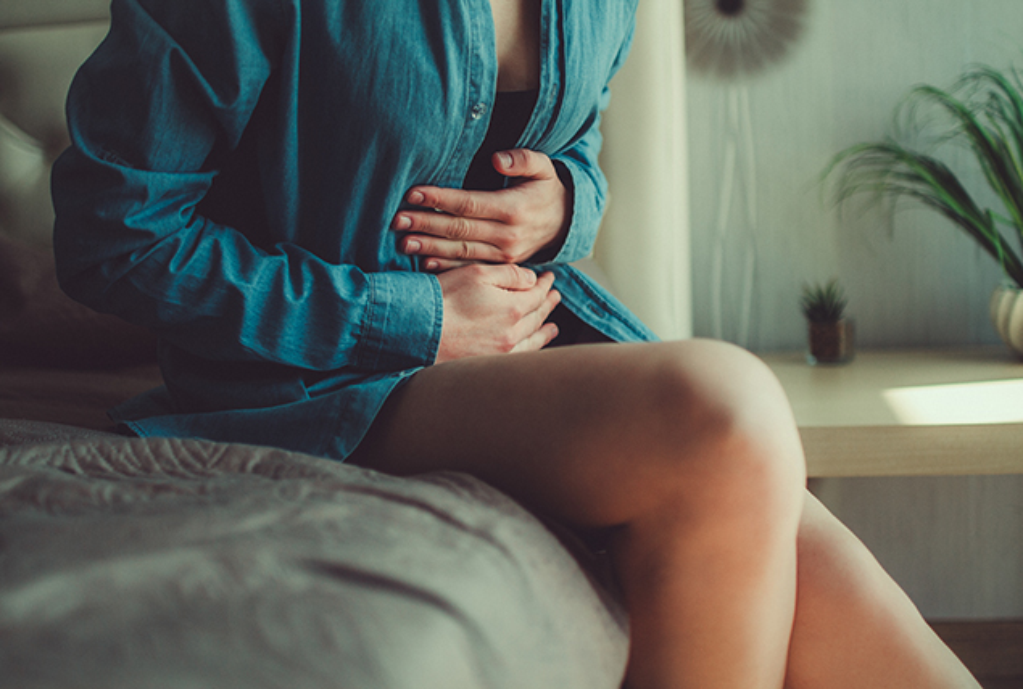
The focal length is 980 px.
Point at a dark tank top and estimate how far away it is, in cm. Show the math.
Pixel: (492, 181)
Endpoints: (498, 94), (569, 342)
Size in pixels = √((569 − 498)² + (342 − 94)²) = 258 px
True size ≈ 23.0 cm
Depth = focal length × true size / size in pixels = 980 × 23.0 / 258 = 87.4 cm
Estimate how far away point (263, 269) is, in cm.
77.5
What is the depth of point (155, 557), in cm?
50.5
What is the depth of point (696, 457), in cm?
58.9
